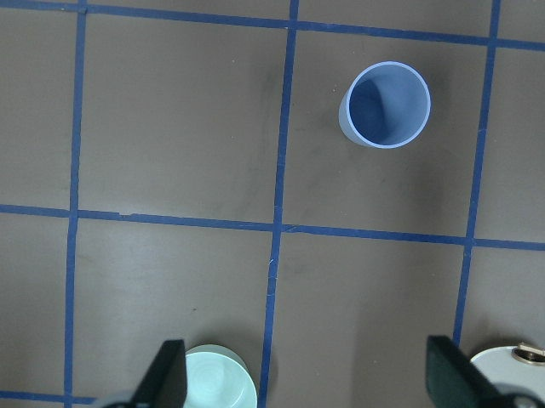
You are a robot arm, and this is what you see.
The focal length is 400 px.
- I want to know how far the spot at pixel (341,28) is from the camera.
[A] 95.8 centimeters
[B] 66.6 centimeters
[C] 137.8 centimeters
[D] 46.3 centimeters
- D
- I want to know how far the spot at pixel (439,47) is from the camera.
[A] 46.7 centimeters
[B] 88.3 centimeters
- A
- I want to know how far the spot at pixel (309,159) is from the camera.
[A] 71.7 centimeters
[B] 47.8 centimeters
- B
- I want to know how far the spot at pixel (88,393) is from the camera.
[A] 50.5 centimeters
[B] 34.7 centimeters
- A
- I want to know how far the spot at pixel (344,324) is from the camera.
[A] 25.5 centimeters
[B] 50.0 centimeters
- B
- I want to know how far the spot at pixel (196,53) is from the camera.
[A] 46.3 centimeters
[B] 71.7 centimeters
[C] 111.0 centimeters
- A
